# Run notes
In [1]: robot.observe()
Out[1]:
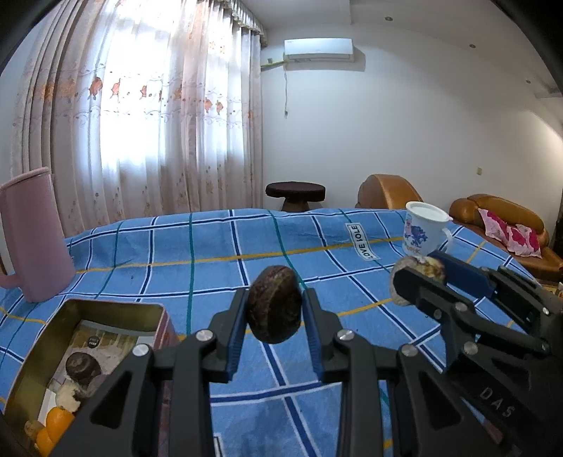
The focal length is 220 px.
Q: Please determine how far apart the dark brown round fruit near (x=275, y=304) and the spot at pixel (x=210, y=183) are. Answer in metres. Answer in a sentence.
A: The Euclidean distance from the dark brown round fruit near (x=275, y=304) to the spot at pixel (x=210, y=183) measures 1.70 m.
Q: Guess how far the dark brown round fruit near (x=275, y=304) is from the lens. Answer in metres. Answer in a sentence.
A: The dark brown round fruit near (x=275, y=304) lies at roughly 0.10 m from the camera.
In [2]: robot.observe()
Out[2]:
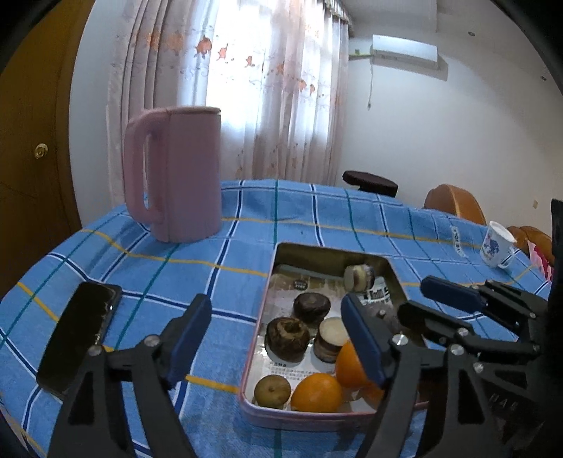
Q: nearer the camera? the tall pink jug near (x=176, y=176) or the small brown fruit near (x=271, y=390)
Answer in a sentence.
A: Comparing how far the tall pink jug near (x=176, y=176) and the small brown fruit near (x=271, y=390) are from the camera, the nearer is the small brown fruit.
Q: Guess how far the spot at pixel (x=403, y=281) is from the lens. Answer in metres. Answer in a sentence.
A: The scene depth at the spot at pixel (x=403, y=281) is 0.29 m.
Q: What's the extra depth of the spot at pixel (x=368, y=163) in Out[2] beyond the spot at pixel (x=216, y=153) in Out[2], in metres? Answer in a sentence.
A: Depth-wise, the spot at pixel (x=368, y=163) in Out[2] exceeds the spot at pixel (x=216, y=153) in Out[2] by 1.99 m.
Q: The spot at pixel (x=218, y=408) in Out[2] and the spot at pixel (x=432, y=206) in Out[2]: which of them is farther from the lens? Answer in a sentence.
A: Of the spot at pixel (x=218, y=408) in Out[2] and the spot at pixel (x=432, y=206) in Out[2], the camera is farther from the spot at pixel (x=432, y=206) in Out[2].
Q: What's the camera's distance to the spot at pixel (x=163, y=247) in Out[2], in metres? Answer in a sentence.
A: The distance from the camera to the spot at pixel (x=163, y=247) in Out[2] is 0.31 m.
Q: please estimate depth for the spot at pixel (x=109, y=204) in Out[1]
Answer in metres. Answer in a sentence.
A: The camera sees the spot at pixel (x=109, y=204) in Out[1] at a depth of 0.84 m.
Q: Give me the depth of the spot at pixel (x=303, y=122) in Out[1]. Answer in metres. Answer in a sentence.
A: Relative to the camera, the spot at pixel (x=303, y=122) in Out[1] sits at a depth of 2.22 m.
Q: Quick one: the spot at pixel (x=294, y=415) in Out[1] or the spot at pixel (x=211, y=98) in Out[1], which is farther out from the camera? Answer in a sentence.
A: In terms of distance to the camera, between the spot at pixel (x=211, y=98) in Out[1] and the spot at pixel (x=294, y=415) in Out[1] the larger belongs to the spot at pixel (x=211, y=98) in Out[1].
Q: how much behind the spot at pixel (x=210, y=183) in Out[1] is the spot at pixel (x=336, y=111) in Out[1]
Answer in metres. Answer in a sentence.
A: Depth-wise, the spot at pixel (x=336, y=111) in Out[1] exceeds the spot at pixel (x=210, y=183) in Out[1] by 0.42 m.
